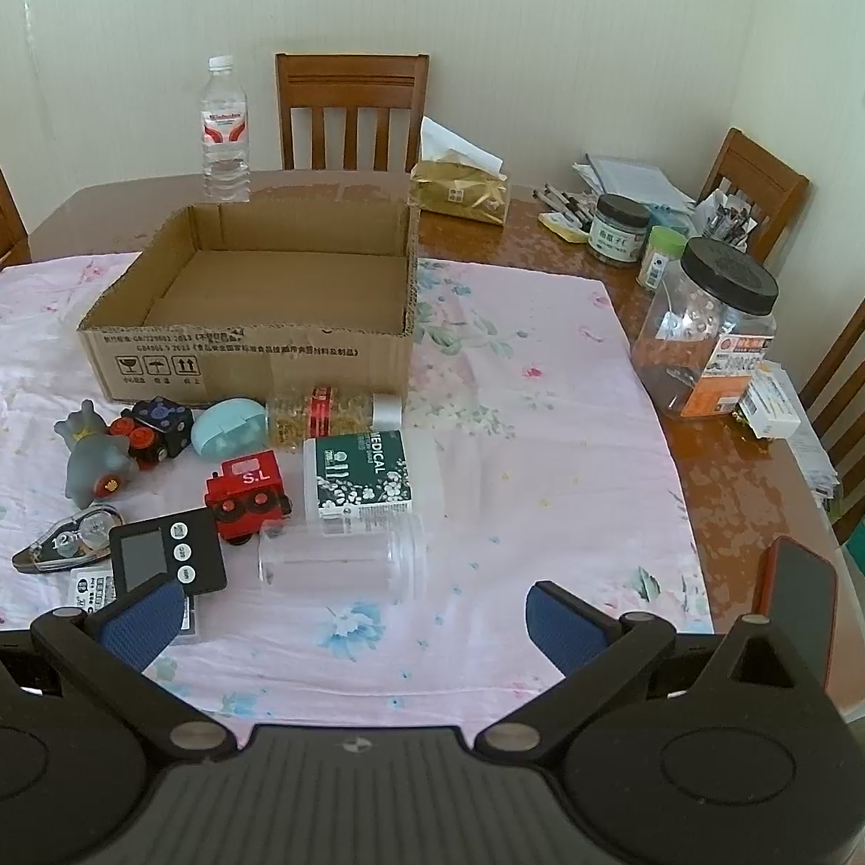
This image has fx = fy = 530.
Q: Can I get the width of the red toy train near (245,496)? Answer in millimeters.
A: It's about 47 mm across.
